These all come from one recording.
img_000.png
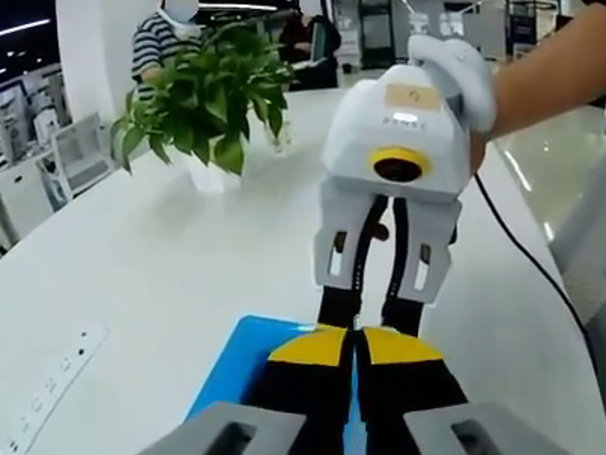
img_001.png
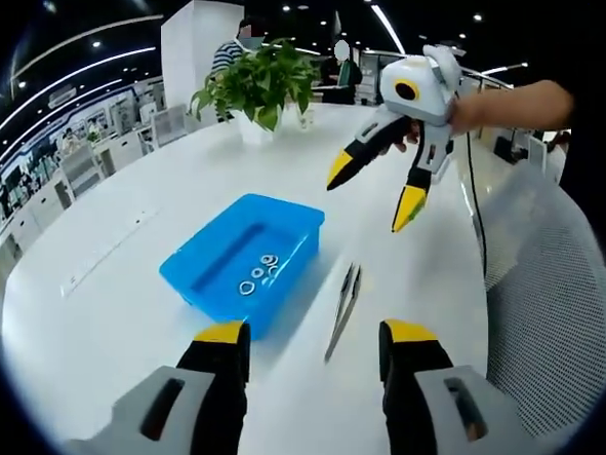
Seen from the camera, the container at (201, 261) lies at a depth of 242 mm.
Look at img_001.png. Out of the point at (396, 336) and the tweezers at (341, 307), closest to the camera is the point at (396, 336).
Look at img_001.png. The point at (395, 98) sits 187 mm from the camera.
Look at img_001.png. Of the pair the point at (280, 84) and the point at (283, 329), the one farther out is the point at (280, 84).
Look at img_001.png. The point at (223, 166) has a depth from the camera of 535 mm.
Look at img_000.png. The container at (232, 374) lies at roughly 274 mm from the camera.
